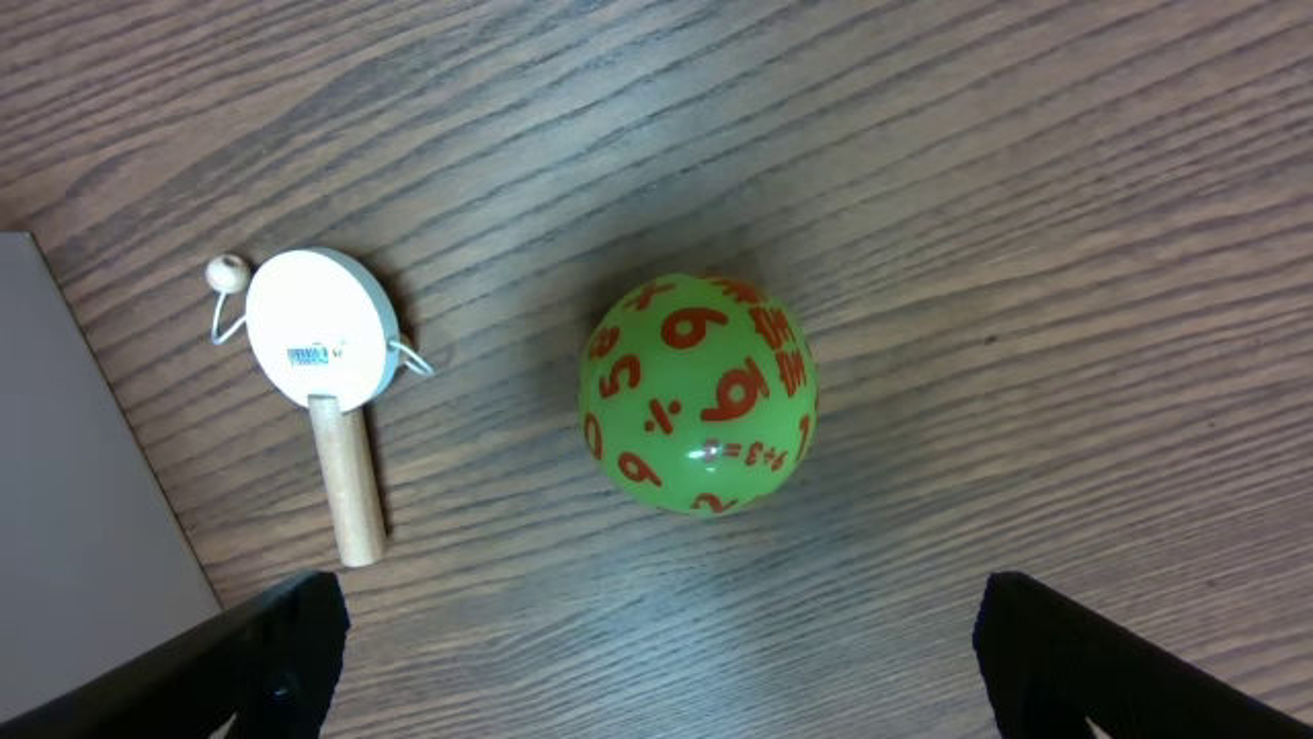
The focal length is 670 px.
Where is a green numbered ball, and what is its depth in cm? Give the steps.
Location: (700, 370)
Opposite edges: (579, 394), (815, 394)
Size in the image = 815 - 579 = 236 px
True size ≈ 5.9 cm
Distance from the camera = focal length * true size / size in the image = 670 * 5.9 / 236 = 16.8 cm
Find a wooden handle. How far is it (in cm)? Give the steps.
Location: (339, 428)
Opposite edges: (332, 396), (366, 566)
Size in the image = sqrt((366 - 332)^2 + (566 - 396)^2) = 173 px
True size ≈ 5.8 cm
Distance from the camera = focal length * true size / size in the image = 670 * 5.8 / 173 = 22.5 cm
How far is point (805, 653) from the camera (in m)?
0.24
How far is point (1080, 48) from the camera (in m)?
0.20
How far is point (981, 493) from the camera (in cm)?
22.9
